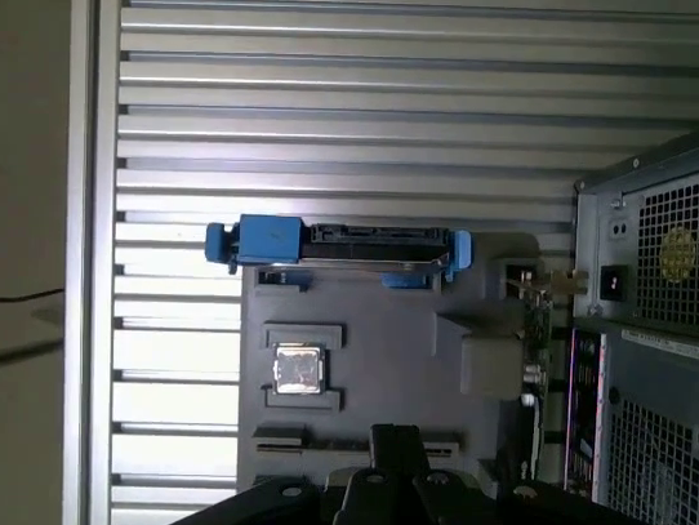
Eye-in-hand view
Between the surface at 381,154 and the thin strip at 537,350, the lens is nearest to the thin strip at 537,350.
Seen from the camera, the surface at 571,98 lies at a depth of 37.8 cm.
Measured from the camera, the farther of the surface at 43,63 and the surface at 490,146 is the surface at 43,63.
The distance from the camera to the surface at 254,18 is 38.5 cm.
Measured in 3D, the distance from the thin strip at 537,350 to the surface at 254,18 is 30.8 cm.
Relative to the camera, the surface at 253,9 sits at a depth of 38.5 cm.
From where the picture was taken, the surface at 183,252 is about 38.0 cm away.
